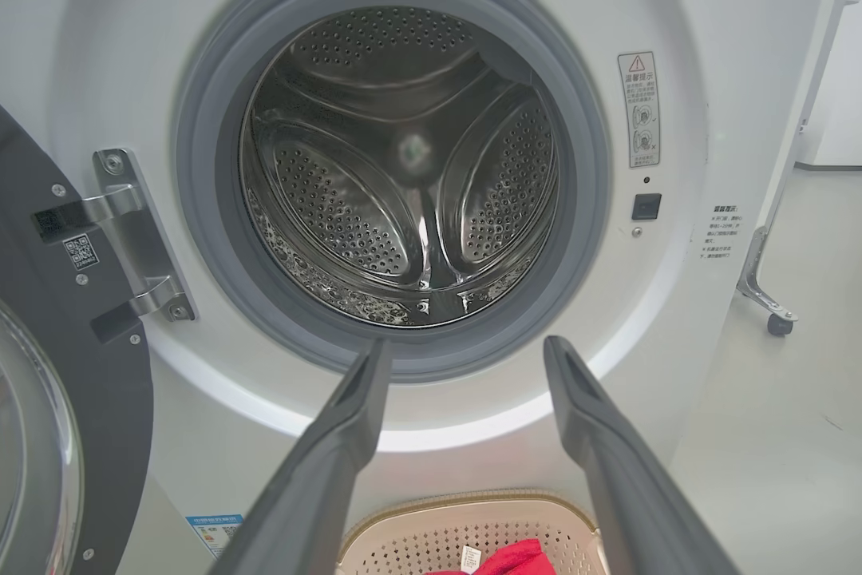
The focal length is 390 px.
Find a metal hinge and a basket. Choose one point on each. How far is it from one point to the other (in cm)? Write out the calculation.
Metal hinge: at (135, 234), depth ≈ 29.2 cm
Basket: at (408, 541), depth ≈ 47.2 cm
Gap across the image ≈ 38.7 cm
Depth gap = 47.2 − 29.2 = 18.0 cm
Total distance = √(gap across the image² + depth gap²) = √(38.7² + 18.0²) = 42.7 cm
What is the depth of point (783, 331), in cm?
96.3
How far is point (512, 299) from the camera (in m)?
0.36
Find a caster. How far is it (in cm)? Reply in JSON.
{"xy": [780, 326], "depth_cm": 96.0}
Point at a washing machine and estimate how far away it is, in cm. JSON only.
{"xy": [177, 180], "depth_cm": 28.3}
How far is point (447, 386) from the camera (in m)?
0.40
